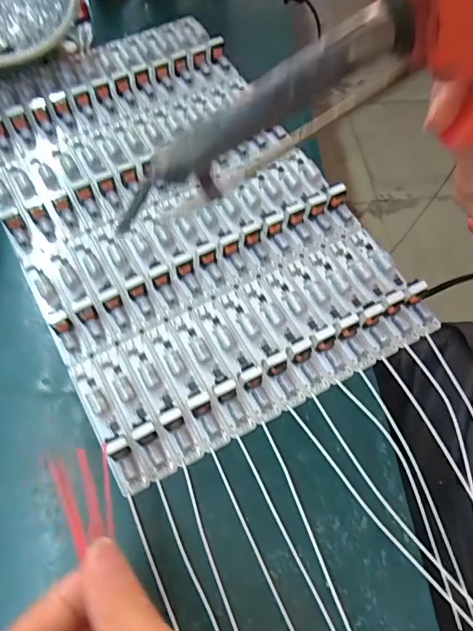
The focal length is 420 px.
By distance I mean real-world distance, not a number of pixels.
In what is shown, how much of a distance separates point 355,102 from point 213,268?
116 mm

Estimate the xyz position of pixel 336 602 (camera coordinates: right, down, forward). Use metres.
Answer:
(0.044, 0.128, 0.181)

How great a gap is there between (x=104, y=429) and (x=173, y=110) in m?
0.231

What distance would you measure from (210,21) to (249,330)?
0.321m

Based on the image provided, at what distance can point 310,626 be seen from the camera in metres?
0.176

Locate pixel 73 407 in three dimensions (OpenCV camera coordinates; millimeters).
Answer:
(-85, 49, 211)

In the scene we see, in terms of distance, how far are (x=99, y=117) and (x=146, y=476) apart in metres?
0.245

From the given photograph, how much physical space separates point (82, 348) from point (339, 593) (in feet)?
0.566

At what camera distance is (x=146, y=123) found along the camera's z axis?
30.5 cm

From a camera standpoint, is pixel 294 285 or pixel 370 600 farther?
pixel 294 285

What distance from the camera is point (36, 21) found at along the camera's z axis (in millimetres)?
319

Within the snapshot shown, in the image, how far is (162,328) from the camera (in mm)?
233

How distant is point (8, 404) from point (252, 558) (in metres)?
0.145

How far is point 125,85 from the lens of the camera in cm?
31.0

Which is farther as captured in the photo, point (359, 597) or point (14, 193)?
point (14, 193)

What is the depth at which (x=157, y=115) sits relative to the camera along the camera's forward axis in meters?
0.308

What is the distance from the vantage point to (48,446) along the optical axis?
0.661 ft

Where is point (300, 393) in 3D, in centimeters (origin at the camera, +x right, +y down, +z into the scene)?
(3.3, 4.2, 22.3)

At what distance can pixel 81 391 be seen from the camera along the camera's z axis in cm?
21.4

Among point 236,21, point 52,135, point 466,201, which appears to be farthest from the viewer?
point 236,21

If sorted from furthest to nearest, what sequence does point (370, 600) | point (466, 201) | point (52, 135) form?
1. point (52, 135)
2. point (466, 201)
3. point (370, 600)

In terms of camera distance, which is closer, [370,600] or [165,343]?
[370,600]

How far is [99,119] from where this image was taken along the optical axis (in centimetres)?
30.2
